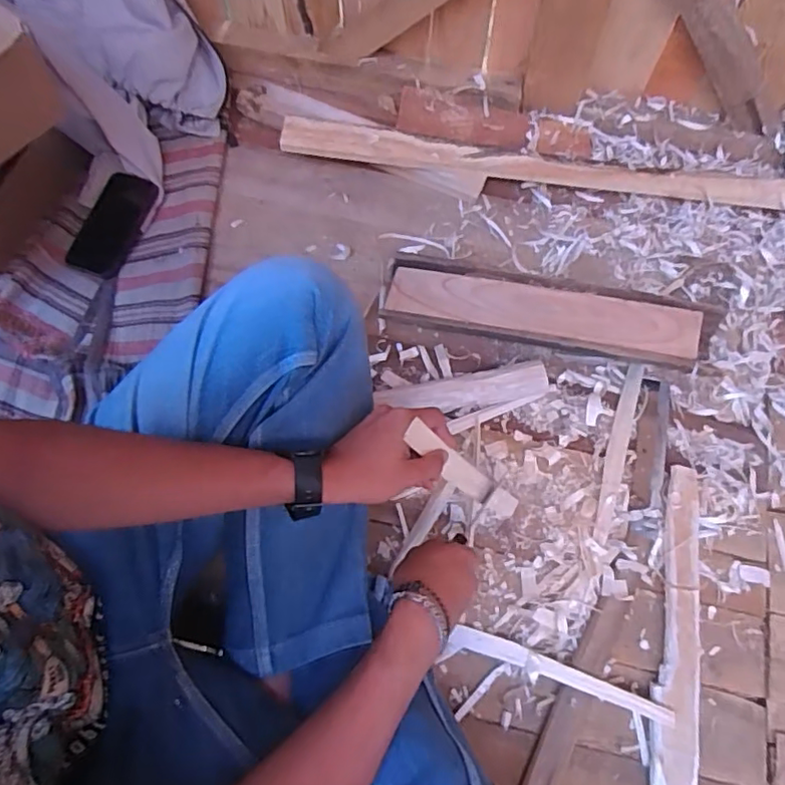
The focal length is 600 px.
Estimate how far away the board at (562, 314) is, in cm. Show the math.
Edge pixels: (386, 288), (701, 340)
Actual size parallel to the image plane: about 40.4 cm
Size in the image = sqrt((701 - 386)^2 + (340 - 288)^2) = 319 px
Depth = focal length * actual size / size in the image = 600 * 40.4 / 319 = 76.0 cm
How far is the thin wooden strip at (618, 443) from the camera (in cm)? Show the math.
Edge pixels: (635, 363), (597, 543)
Actual size parallel to the image plane: about 22.5 cm
Size in the image = sqrt((635 - 597)^2 + (543 - 363)^2) = 184 px
Depth = focal length * actual size / size in the image = 600 * 22.5 / 184 = 73.4 cm
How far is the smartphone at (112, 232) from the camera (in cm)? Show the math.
Edge pixels: (140, 177), (88, 273)
Actual size parallel to the image plane: about 14.9 cm
Size in the image = sqrt((140 - 88)^2 + (273 - 177)^2) = 109 px
Depth = focal length * actual size / size in the image = 600 * 14.9 / 109 = 82.0 cm
